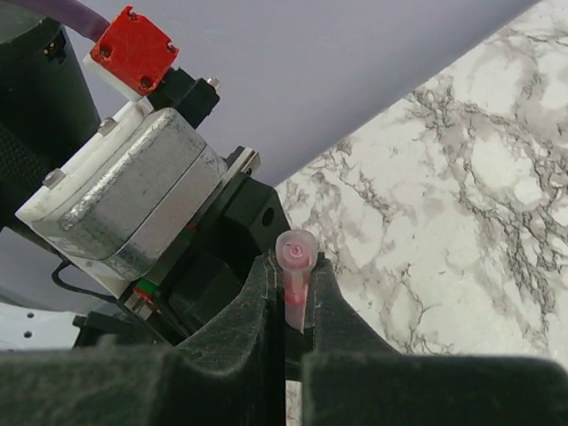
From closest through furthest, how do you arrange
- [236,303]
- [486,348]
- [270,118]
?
1. [236,303]
2. [486,348]
3. [270,118]

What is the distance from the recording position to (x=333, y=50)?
0.604 m

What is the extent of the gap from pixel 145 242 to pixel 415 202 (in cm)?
34.4

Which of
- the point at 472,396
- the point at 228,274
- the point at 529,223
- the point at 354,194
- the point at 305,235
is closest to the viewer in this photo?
the point at 472,396

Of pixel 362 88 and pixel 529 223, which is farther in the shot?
pixel 362 88

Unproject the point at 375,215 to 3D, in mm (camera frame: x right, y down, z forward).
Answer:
(97, 2, 467)

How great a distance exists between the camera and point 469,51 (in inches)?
20.48

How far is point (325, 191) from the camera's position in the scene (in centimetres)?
53.6

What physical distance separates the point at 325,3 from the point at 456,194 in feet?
1.020

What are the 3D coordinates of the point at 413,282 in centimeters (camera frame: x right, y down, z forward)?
(11.6, 6.3, 39.5)

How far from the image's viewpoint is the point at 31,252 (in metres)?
0.680

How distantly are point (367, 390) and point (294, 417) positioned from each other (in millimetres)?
396

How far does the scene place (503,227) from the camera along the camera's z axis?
37.1 cm

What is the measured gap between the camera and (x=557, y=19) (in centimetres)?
46.4

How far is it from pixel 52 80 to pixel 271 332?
0.475ft

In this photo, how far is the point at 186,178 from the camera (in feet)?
0.520

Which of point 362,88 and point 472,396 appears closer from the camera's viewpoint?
point 472,396

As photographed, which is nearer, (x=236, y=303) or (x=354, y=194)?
(x=236, y=303)

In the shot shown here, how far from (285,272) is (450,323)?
264 millimetres

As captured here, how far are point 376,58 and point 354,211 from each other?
0.863ft

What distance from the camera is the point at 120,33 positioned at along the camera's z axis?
128mm

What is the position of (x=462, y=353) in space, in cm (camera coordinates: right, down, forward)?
(13.6, 10.7, 33.2)

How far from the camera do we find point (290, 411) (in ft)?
1.305
